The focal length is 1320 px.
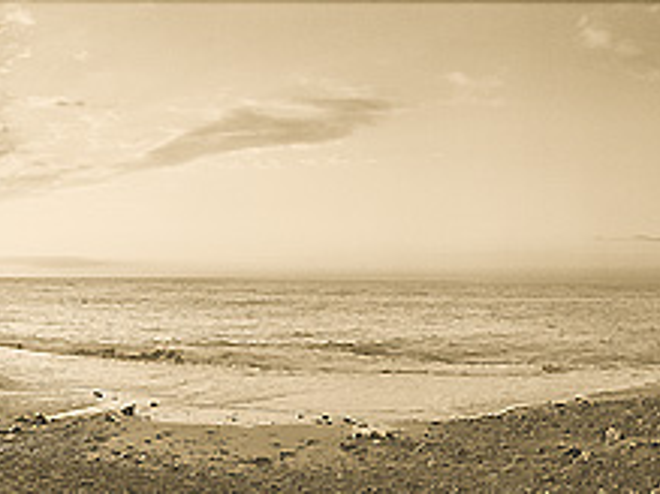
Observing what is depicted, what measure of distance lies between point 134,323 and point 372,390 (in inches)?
829

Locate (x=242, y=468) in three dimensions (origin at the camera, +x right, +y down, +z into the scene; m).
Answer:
(-0.67, 1.51, 9.00)

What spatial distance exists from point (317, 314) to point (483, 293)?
95.0 ft

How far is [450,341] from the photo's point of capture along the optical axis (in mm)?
28370

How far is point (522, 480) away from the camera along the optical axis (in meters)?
8.78

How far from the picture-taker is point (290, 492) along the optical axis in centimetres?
841

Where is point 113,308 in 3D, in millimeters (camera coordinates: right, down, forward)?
(-8643, 2371, 49696)

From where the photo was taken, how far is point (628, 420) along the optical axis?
10.4 meters

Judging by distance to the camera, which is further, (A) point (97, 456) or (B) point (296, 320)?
(B) point (296, 320)

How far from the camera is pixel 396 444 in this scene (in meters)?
9.94

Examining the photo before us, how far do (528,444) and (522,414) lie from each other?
5.03 ft

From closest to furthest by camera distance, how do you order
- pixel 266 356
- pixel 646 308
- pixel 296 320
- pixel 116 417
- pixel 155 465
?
pixel 155 465 < pixel 116 417 < pixel 266 356 < pixel 296 320 < pixel 646 308

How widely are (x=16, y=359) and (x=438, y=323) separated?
20612 millimetres

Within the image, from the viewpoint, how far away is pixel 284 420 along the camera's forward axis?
1137cm

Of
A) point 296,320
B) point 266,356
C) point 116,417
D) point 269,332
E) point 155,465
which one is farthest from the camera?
point 296,320

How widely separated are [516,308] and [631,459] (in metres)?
41.3

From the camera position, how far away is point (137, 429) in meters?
10.5

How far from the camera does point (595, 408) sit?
37.6ft

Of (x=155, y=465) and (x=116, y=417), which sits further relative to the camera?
(x=116, y=417)

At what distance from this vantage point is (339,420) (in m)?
11.4

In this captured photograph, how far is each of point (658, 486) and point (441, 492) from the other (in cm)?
125

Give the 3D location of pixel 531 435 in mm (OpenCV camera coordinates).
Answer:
(1352, 1386, 10185)

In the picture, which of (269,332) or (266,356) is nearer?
(266,356)
